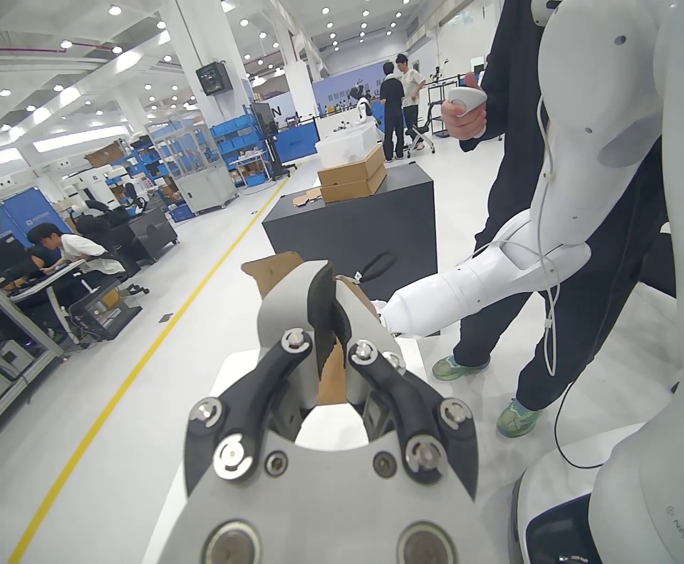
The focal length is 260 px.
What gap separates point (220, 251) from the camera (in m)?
3.410

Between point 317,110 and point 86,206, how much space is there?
5.404 metres

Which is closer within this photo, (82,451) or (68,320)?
(82,451)

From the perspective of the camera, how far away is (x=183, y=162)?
4.870 metres

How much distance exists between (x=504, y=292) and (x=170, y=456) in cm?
168.9

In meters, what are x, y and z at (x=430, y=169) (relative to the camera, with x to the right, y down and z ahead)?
(1.462, -1.746, 3.799)

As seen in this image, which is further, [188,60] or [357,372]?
[188,60]

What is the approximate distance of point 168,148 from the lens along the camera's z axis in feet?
15.436

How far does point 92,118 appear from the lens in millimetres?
5401

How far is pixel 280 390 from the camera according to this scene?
0.079m

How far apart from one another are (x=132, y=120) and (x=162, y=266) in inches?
187.12

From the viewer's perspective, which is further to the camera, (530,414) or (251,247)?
(251,247)

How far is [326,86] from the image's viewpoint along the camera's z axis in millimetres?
6186

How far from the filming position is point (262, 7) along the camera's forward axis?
187.02 inches

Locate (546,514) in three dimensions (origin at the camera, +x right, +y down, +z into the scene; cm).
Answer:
(54.6, 58.7, 58.2)

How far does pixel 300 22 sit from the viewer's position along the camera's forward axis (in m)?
5.784

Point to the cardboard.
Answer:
[272, 267]

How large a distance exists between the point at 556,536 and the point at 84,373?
3.118 metres
